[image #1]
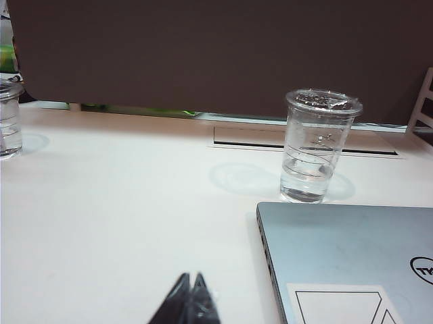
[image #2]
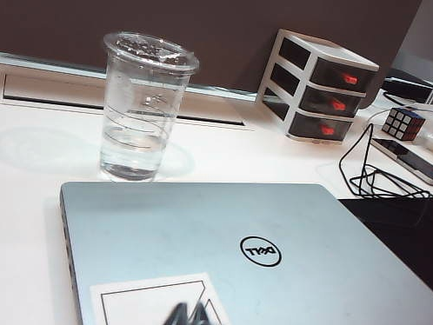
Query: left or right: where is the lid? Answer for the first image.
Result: right
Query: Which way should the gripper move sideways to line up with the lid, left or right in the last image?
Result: left
